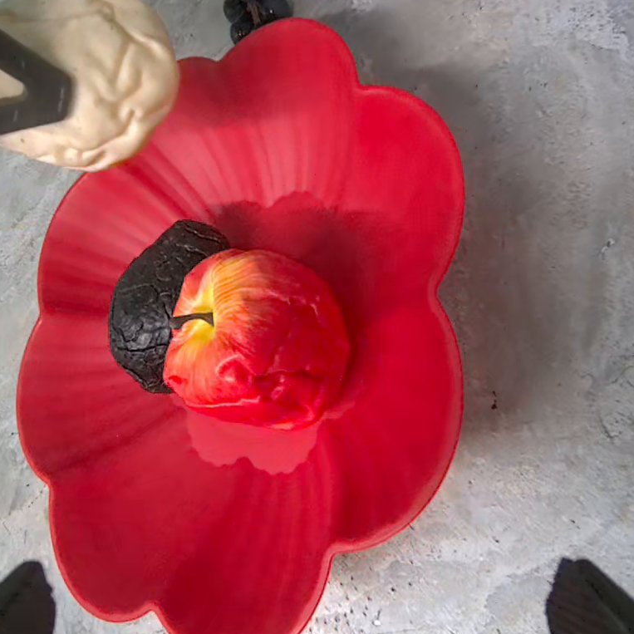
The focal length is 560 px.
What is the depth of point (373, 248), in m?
0.256
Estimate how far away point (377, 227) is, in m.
0.254
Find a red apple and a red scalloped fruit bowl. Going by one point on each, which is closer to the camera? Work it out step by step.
Red apple: at (256, 356), depth ≈ 20.6 cm
Red scalloped fruit bowl: at (206, 516), depth ≈ 25.4 cm
Comparison: 20.6 < 25.4
Closer: red apple
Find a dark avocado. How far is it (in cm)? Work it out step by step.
Pixel: (151, 281)
Edge pixels: (129, 373), (191, 221)
Span in pixels = √((191 - 129)² + (373 - 221)²) = 164 px
Real span ≈ 7.6 cm
Distance = focal length × real span / span in pixels = 560 × 7.6 / 164 = 26.0 cm
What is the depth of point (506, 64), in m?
0.248
